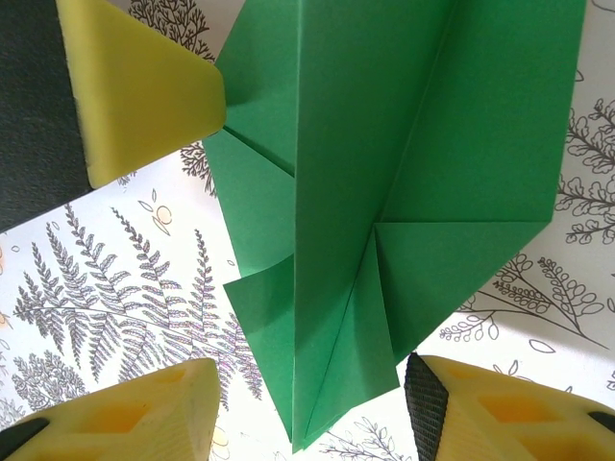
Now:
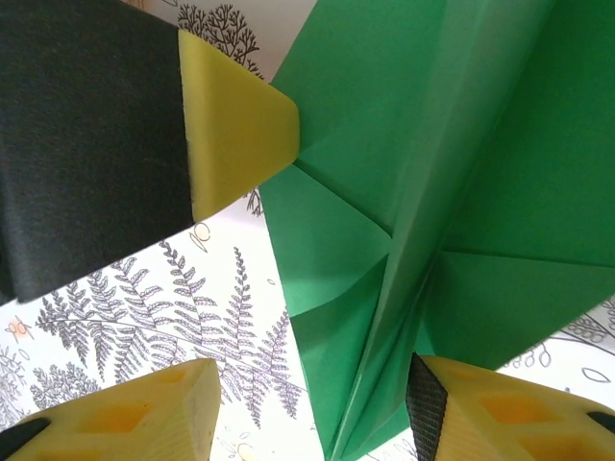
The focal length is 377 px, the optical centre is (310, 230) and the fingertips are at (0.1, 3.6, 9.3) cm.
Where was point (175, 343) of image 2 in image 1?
[144, 327]
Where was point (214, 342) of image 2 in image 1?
[181, 325]
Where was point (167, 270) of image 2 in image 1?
[134, 255]
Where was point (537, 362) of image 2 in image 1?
[486, 335]
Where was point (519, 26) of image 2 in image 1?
out of view
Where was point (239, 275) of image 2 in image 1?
[201, 257]
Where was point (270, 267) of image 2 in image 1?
[229, 248]
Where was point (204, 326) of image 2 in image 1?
[170, 309]
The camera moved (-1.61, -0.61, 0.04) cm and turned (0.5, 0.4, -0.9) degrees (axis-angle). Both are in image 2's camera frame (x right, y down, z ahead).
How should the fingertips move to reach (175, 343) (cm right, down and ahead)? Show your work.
Same point in image 1: (144, 327)
Lens distortion: small
Without the rotation = (144, 327) rotated by (-0.5, -0.4, 0.9) degrees = (139, 328)
Parallax in x = 139 - 175 = -36 px
Pixels from centre = 139 - 310 = -171 px
Depth = (focal length * move right - pixels from centre * move ahead) / parallax = (377 * (-1.61) - (-171) * 0.04) / (-36) = (-606.97 - (-6.84)) / (-36) = -600.13 / (-36) = 16.7 cm
Right of the camera = (x - centre x) * depth / focal length = (175 - 310) * 16.7 / 377 = -6.0 cm
Down from the camera = (y - centre y) * depth / focal length = (343 - 230) * 16.7 / 377 = 5.0 cm
Offset = (right, down, depth) - fingertips = (-6.0, 5.0, 16.7) - (0.1, 3.6, 9.3) = (-6.1, 1.4, 7.4) cm
Is that point where the fingertips would close? no
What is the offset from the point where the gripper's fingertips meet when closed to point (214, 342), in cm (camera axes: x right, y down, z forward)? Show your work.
Same point in image 1: (181, 325)
Lens distortion: small
Without the rotation = (181, 325) rotated by (-0.5, -0.4, 0.9) degrees = (176, 327)
Parallax in x = 176 - 214 = -38 px
Pixels from centre = 176 - 310 = -134 px
Depth = (focal length * move right - pixels from centre * move ahead) / parallax = (377 * (-1.61) - (-134) * 0.04) / (-38) = (-606.97 - (-5.36)) / (-38) = -601.61 / (-38) = 15.8 cm
Right of the camera = (x - centre x) * depth / focal length = (214 - 310) * 15.8 / 377 = -4.0 cm
Down from the camera = (y - centre y) * depth / focal length = (342 - 230) * 15.8 / 377 = 4.7 cm
Offset = (right, down, depth) - fingertips = (-4.0, 4.7, 15.8) - (0.1, 3.6, 9.3) = (-4.1, 1.1, 6.5) cm
Is that point where the fingertips would close? no
